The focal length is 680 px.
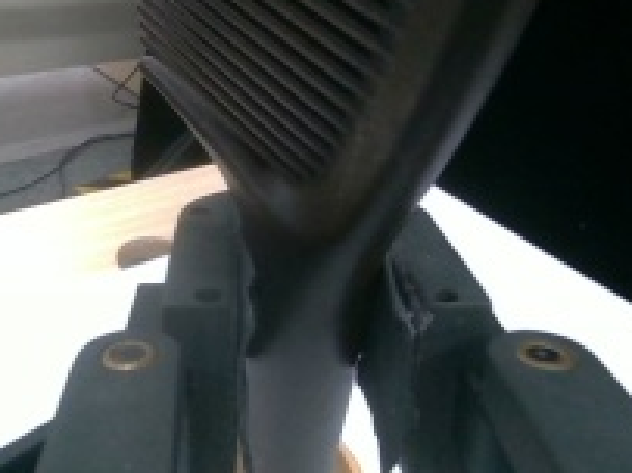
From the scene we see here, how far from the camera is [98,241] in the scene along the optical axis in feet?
1.360

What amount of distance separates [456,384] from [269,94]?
1.57 inches

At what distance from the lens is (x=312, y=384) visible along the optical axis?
0.099 m

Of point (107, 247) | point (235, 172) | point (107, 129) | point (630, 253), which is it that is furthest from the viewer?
point (107, 129)

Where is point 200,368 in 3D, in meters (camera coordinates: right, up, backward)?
(-0.013, -0.015, -0.078)

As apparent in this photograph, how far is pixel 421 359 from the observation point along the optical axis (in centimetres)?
7.9

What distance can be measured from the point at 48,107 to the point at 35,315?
5.173 ft

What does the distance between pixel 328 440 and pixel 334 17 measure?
0.242 feet

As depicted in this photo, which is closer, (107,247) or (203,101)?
(203,101)

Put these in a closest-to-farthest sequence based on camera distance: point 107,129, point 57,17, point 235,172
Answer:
point 235,172, point 57,17, point 107,129

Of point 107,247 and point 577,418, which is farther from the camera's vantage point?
point 107,247

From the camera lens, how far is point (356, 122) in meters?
0.067

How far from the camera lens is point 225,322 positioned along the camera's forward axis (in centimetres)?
7.8

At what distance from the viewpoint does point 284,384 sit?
9.9 centimetres

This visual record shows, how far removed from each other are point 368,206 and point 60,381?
0.857ft

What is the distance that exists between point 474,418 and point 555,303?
1.342 ft

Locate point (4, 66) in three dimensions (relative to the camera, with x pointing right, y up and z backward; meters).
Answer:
(-0.695, 0.378, -1.420)

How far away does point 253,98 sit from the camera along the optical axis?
7.8cm

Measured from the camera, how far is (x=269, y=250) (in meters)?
0.087

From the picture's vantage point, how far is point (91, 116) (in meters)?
1.816

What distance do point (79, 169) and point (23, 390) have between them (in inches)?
59.17

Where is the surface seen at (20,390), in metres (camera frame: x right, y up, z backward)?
(-0.130, -0.068, -0.285)
